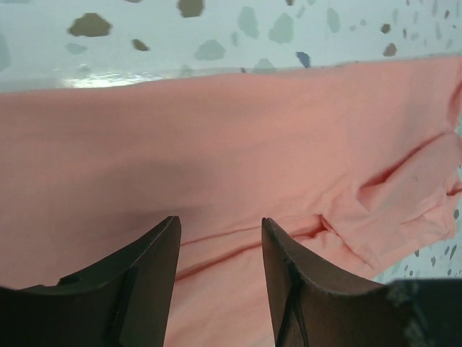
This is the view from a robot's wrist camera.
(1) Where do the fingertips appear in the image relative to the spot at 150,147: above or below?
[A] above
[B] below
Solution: B
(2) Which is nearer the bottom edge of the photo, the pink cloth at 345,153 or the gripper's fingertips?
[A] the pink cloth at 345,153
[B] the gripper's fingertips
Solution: B
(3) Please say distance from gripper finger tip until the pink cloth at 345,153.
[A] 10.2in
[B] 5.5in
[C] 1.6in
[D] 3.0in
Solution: B
